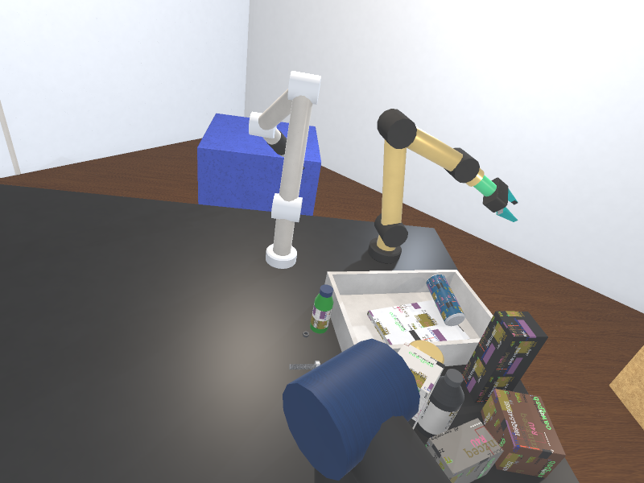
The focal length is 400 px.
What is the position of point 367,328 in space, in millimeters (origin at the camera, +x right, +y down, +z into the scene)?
(111, 212, 969)

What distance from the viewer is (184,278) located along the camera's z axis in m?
1.02

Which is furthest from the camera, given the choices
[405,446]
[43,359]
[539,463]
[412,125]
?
[412,125]

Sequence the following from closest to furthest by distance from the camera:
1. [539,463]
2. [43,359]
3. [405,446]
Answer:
1. [405,446]
2. [539,463]
3. [43,359]

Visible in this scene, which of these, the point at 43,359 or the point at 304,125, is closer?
the point at 43,359

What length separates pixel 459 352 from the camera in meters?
0.89

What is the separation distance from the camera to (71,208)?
3.955ft

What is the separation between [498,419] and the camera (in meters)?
0.74

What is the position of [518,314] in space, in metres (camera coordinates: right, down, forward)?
(0.390, 0.144, 0.784)

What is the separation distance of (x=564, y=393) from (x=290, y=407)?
2.20 metres

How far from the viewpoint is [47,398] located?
70.3 centimetres

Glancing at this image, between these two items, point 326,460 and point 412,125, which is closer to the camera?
point 326,460

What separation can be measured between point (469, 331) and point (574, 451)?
4.245ft

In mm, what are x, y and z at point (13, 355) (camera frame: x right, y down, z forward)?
(-596, 220, 763)

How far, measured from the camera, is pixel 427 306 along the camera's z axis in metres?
1.05

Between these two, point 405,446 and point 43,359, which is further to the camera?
point 43,359

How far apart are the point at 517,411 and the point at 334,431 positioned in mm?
562

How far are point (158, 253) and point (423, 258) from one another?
31.42 inches

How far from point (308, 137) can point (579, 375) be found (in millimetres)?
2001

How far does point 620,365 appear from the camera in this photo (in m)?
2.29

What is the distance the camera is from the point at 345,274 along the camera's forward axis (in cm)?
101.8

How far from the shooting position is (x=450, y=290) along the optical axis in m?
1.02

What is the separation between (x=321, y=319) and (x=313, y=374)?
54.0 cm
